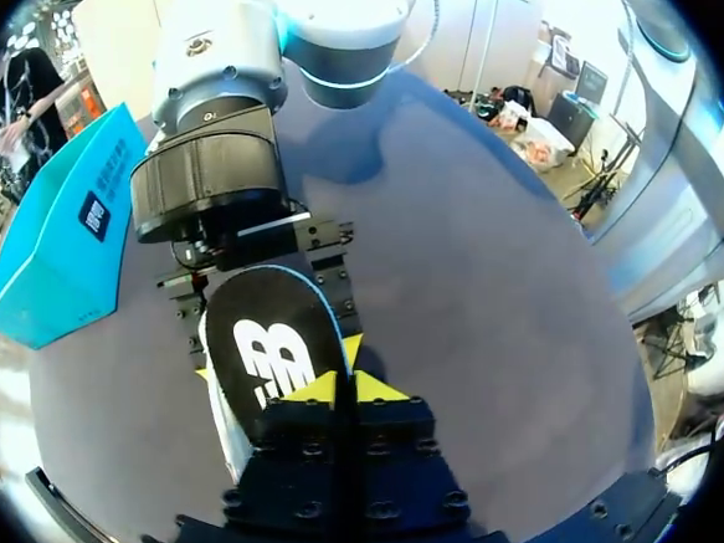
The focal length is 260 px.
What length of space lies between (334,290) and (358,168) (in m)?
0.218

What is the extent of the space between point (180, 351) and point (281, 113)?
413mm

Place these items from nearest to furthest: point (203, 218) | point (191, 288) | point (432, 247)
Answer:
1. point (203, 218)
2. point (191, 288)
3. point (432, 247)

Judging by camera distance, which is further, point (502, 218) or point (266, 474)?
point (502, 218)

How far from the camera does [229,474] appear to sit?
6.01 inches

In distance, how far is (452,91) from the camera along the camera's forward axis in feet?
6.461

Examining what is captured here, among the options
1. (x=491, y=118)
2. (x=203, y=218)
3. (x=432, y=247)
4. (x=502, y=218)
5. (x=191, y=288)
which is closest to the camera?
(x=203, y=218)

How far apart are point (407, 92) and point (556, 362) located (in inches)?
21.17

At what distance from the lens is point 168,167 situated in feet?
0.226

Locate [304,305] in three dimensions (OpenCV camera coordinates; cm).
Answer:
(-2.1, 1.3, 9.6)

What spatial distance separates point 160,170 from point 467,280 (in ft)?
0.850

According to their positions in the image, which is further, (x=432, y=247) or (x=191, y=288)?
(x=432, y=247)

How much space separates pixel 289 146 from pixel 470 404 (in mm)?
390

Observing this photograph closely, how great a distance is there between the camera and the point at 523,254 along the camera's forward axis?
0.270 m

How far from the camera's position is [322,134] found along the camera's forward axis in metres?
0.360

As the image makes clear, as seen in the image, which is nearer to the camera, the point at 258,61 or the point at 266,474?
the point at 266,474

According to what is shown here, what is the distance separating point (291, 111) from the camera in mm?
401

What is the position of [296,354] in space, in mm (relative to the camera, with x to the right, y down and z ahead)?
(-26, 33, 97)

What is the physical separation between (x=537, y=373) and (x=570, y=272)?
149 mm

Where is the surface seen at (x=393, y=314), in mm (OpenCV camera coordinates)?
(28, 39, 231)

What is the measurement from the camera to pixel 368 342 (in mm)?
219

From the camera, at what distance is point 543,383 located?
0.656 feet

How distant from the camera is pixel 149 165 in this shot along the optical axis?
0.068 m
